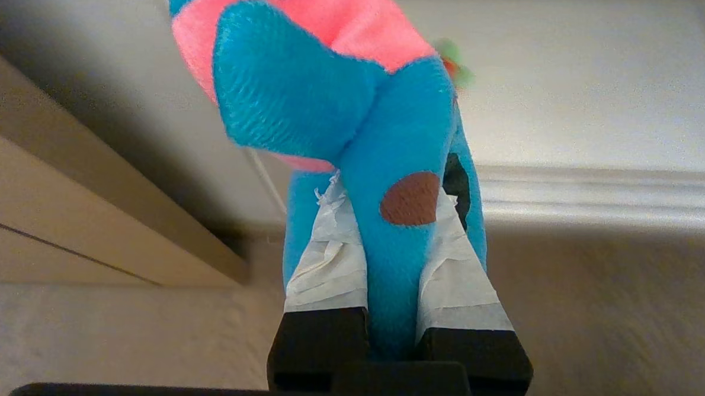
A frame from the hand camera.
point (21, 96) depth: 23.3 cm
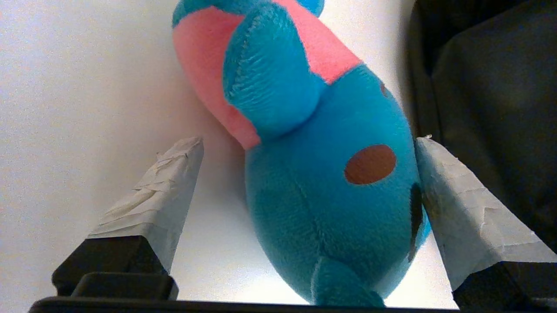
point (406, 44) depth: 36.5 cm
